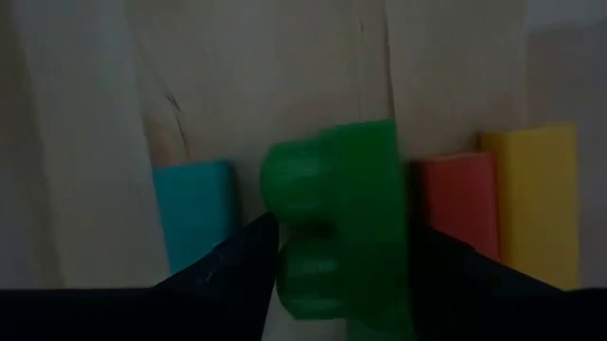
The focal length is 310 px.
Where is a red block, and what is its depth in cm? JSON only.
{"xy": [460, 208], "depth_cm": 9.9}
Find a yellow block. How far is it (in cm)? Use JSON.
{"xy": [531, 199], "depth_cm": 10.0}
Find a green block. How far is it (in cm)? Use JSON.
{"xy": [337, 223], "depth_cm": 8.7}
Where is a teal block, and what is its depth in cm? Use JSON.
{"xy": [195, 213], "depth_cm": 10.3}
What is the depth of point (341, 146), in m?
0.082
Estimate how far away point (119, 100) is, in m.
0.117
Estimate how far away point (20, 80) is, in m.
0.117
